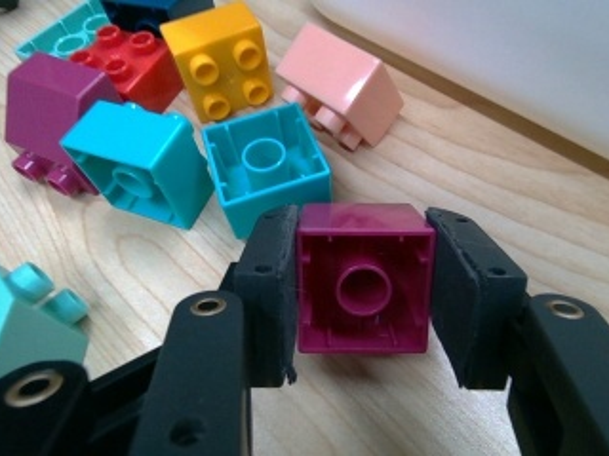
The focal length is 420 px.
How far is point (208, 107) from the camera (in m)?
0.151
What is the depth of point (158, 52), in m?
0.156
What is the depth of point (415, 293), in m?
0.093
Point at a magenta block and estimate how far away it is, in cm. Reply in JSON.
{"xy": [56, 88], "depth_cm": 12.8}
